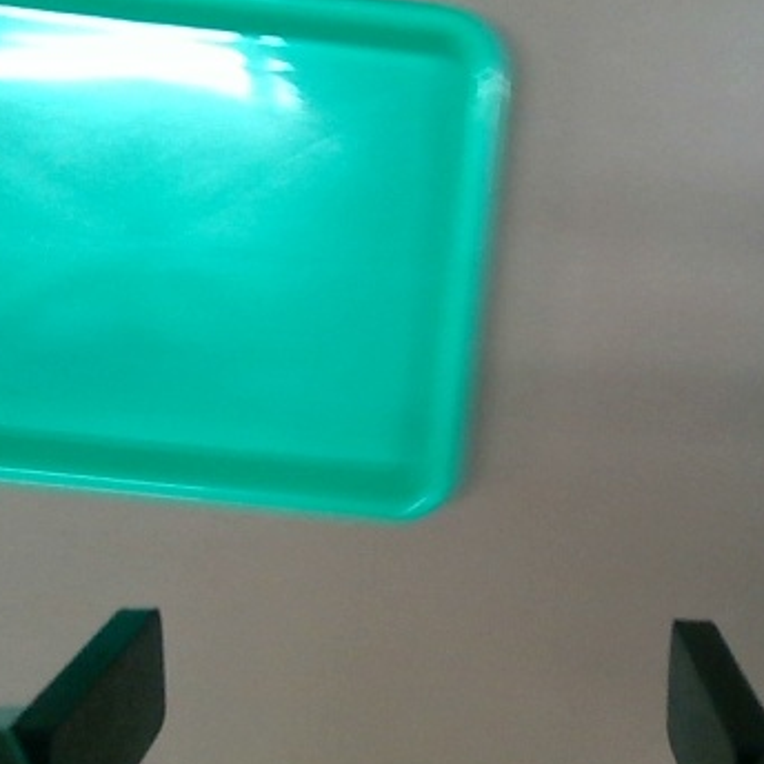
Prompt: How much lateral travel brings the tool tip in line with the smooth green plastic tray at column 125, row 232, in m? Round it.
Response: 0.16 to the left

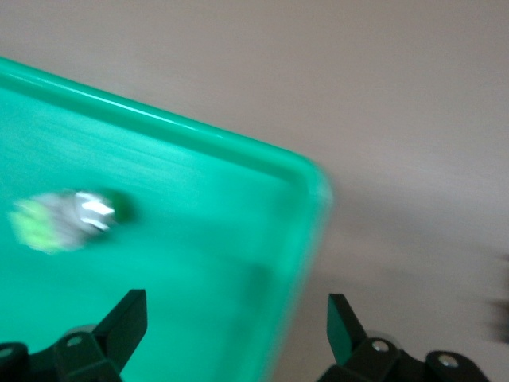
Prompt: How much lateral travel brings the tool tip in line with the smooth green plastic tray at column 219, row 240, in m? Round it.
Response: 0.02 to the left

